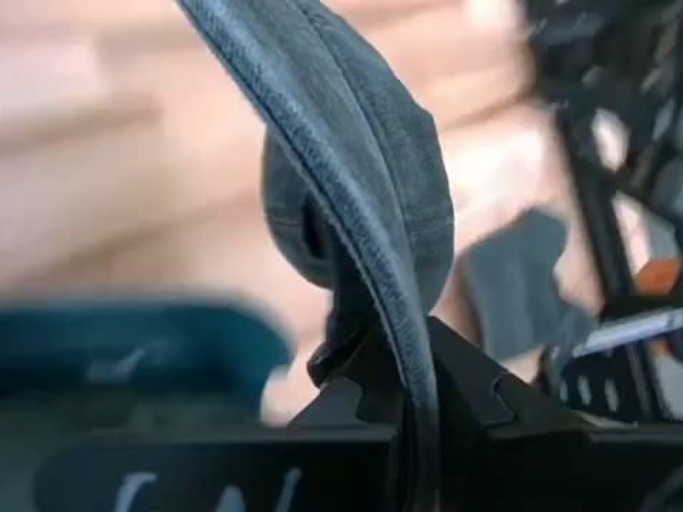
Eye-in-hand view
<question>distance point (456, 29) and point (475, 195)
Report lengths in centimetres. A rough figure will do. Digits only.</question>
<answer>20</answer>
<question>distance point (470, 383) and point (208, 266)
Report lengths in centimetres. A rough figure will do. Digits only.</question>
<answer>32</answer>
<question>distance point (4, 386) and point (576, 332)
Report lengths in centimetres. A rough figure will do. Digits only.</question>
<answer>55</answer>
